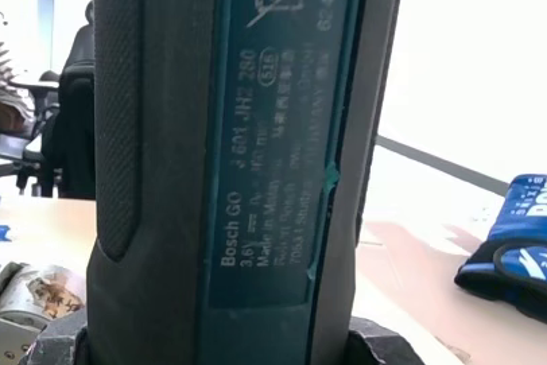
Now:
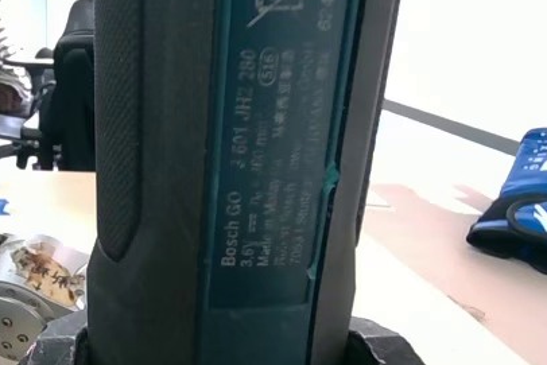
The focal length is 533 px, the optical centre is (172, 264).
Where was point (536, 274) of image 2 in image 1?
[521, 317]
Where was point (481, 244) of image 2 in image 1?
[469, 286]
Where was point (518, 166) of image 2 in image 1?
[505, 210]
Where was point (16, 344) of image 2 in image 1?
out of view
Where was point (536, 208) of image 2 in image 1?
[522, 252]
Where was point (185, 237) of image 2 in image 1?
moved
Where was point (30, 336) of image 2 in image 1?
hidden
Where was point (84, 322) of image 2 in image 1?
on the gripper
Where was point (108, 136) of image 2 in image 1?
on the gripper
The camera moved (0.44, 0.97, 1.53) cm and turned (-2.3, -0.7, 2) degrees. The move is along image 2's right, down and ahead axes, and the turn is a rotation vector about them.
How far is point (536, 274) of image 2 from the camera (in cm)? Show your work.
In image 1: (521, 317)
Lens distortion: small
With the camera's turn undone = (521, 317) rotated by (2.3, 0.7, -2) degrees = (531, 283)
Shift in y = 283 − 274 = 9 px, too small to triangulate
Depth by eye ≈ 56.5 cm
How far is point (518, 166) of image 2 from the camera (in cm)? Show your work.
In image 1: (505, 210)
Lens distortion: small
With the camera's turn undone = (505, 210) rotated by (2.3, 0.7, -2) degrees = (513, 176)
Shift in y = 176 − 166 = 10 px
Pixels from centre = 176 − 264 = -88 px
Depth = (focal length × move down − pixels from centre × move ahead) ÷ shift = (533 × 0.97 − (-88) × 1.53) ÷ 10 = (517.01 − (-134.64)) ÷ 10 = 651.65 ÷ 10 = 65.2 cm
